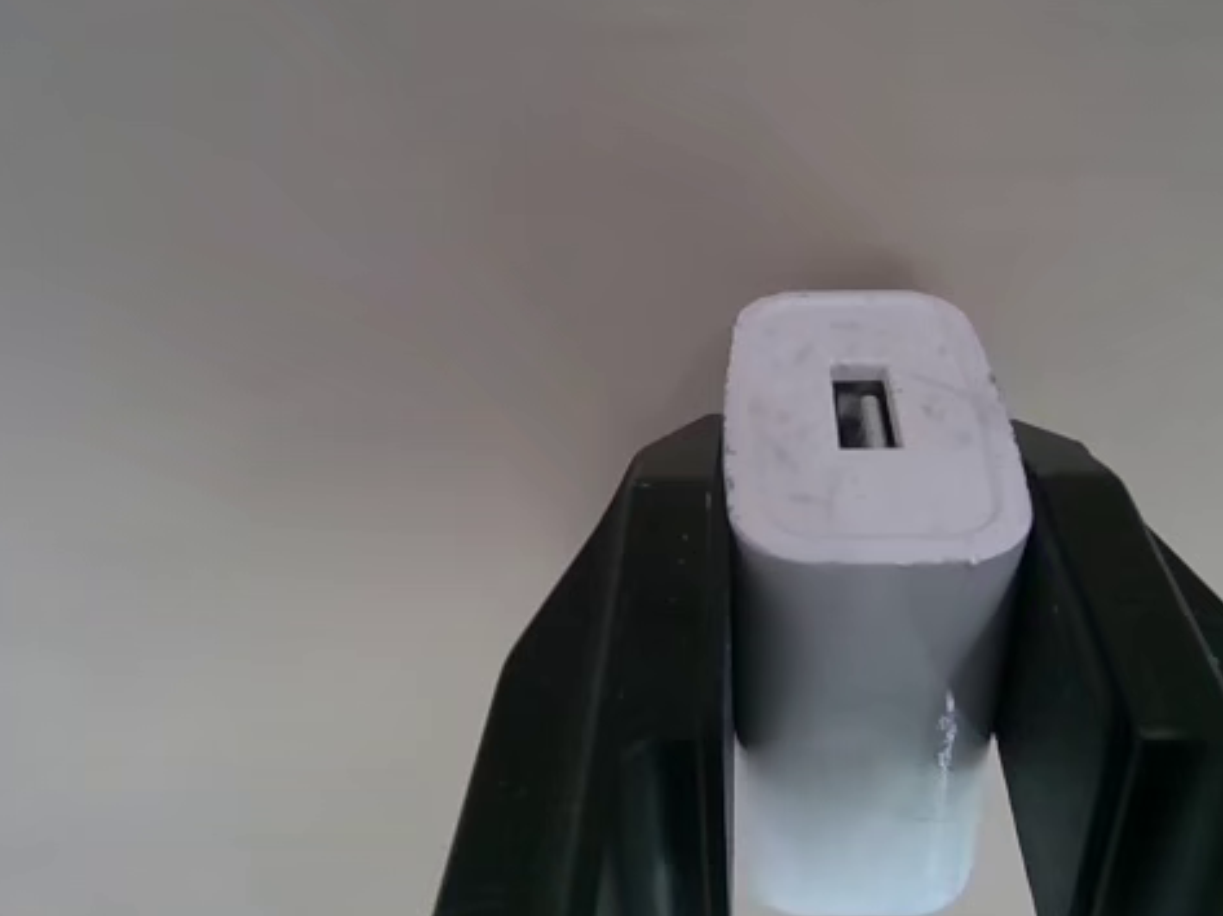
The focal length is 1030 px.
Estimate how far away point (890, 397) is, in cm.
8.2
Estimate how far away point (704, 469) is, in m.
0.080
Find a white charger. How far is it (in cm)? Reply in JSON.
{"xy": [867, 601], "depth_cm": 7.1}
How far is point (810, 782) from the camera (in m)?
0.083
